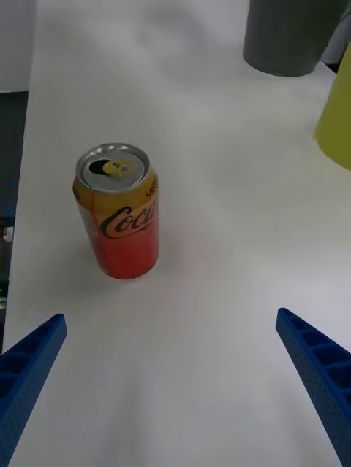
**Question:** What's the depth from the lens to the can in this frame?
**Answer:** 19.6 cm from the camera.

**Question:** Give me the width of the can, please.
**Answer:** That'd be about 6.0 cm.

